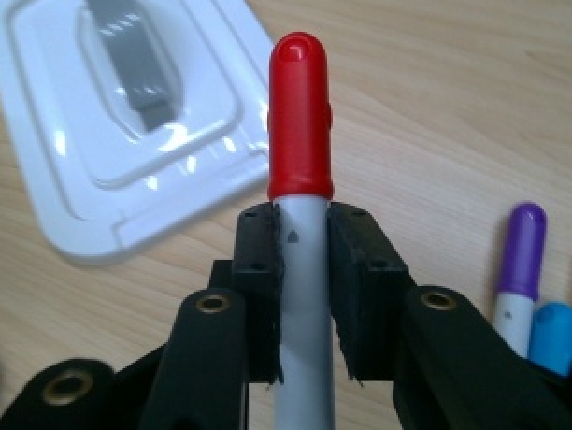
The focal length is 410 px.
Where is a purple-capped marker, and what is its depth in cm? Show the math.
Position in the image: (524, 249)
Opposite edges: (501, 276), (538, 280)
Apparent size = √((538 - 501)² + (280 - 276)²) = 37 px
Real size ≈ 1.6 cm
Depth = focal length · real size / apparent size = 410 · 1.6 / 37 = 17.7 cm
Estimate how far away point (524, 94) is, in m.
0.23
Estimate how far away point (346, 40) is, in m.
0.26
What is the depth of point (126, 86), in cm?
22.7
